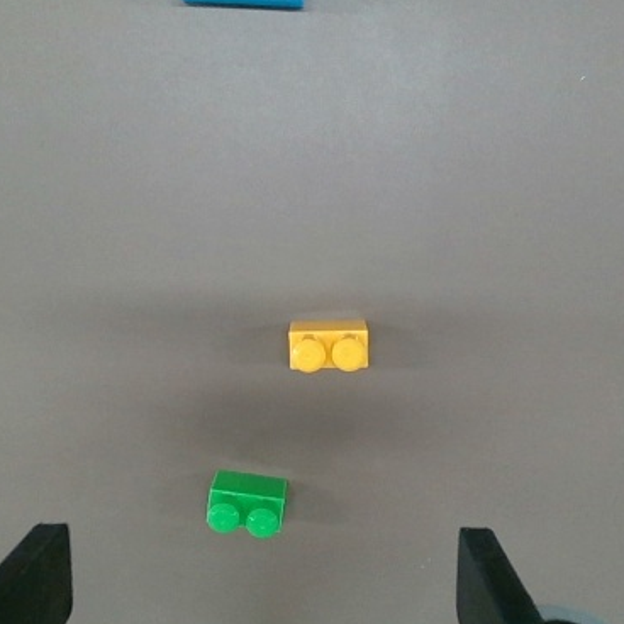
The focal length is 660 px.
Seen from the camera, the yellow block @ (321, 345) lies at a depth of 0.515 metres.
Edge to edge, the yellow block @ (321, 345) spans 0.037 metres.
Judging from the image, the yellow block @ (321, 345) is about 0.061 metres long.
